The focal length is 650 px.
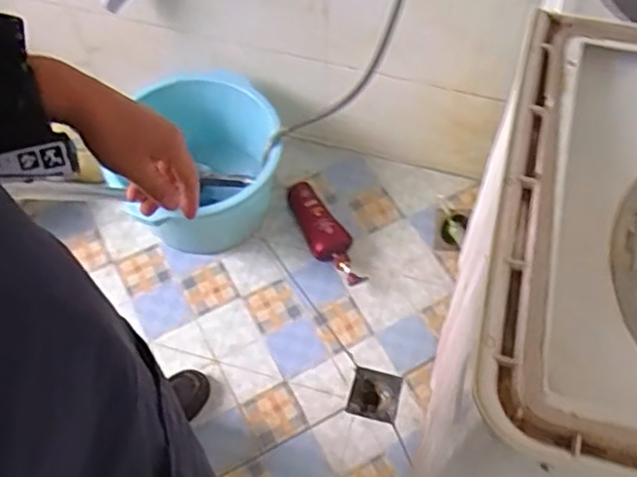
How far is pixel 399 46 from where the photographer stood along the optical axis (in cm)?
129.7

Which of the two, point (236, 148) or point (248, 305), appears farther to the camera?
point (236, 148)

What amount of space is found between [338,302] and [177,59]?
669 millimetres

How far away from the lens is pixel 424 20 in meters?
1.230

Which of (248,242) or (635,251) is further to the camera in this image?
(248,242)

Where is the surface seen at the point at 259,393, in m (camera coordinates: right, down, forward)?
(-0.118, 0.308, 1.300)

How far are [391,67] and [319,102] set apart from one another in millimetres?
207

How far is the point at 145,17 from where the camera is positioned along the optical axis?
1.432 m

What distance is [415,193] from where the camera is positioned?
1577mm

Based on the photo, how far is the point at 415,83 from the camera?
4.452 feet

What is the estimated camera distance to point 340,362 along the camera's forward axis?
1.333 m

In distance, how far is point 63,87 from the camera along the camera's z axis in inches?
18.75

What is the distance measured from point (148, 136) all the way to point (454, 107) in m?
0.994

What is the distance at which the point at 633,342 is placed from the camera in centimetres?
44.0

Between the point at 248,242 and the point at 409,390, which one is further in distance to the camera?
the point at 248,242

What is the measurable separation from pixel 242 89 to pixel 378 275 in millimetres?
506

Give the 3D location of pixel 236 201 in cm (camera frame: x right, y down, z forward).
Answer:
(-17.2, -7.7, 136.9)

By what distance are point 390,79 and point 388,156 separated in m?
0.251

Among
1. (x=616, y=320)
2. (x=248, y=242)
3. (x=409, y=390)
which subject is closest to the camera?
(x=616, y=320)

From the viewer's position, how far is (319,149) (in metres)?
1.637

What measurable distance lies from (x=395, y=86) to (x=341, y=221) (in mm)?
328

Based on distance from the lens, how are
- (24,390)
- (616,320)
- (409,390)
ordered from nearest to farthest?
1. (24,390)
2. (616,320)
3. (409,390)

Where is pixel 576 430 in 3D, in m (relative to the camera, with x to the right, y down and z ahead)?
(0.150, 0.112, 0.378)
